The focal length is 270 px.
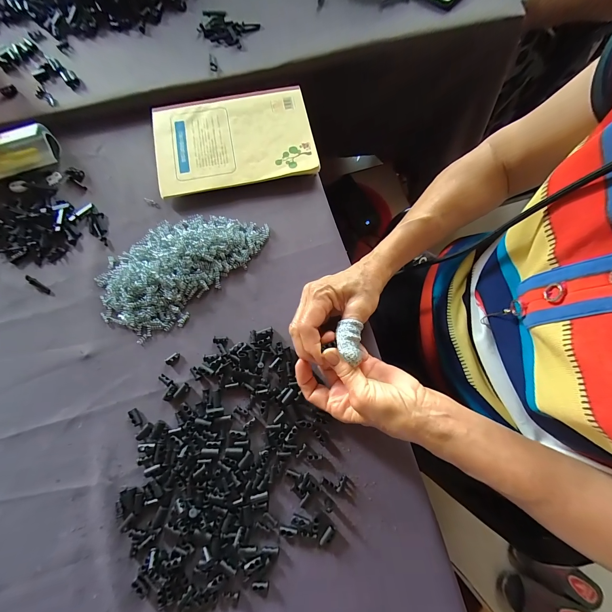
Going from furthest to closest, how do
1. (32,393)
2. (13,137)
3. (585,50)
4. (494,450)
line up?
(585,50) > (13,137) > (32,393) > (494,450)

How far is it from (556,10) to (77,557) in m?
1.085

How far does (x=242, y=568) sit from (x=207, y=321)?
0.818 feet

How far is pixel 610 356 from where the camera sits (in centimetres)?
17.1

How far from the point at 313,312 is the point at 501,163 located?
0.269 m

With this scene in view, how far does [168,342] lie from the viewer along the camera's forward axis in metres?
0.320

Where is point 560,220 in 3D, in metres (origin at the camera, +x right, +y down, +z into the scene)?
(0.189, -0.063, 0.204)

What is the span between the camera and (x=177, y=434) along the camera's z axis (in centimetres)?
29.2

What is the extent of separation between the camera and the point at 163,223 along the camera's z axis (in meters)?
0.348

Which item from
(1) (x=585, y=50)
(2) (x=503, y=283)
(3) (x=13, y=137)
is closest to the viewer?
(2) (x=503, y=283)

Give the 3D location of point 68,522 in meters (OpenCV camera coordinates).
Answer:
(-0.244, 0.223, 0.282)

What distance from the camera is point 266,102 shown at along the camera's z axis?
382mm

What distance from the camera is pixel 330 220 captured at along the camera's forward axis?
1.144 ft

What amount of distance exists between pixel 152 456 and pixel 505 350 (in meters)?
0.380

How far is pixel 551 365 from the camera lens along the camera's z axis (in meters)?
0.214

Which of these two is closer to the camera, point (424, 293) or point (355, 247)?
point (424, 293)

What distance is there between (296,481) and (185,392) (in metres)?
0.151

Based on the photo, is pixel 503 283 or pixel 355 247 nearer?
pixel 503 283

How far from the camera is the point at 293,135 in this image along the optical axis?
1.207ft

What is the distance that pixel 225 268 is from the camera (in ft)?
1.099

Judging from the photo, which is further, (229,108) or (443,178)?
(229,108)

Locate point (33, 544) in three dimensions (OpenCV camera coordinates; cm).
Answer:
(-27.5, 24.1, 27.7)

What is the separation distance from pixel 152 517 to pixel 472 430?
320 millimetres
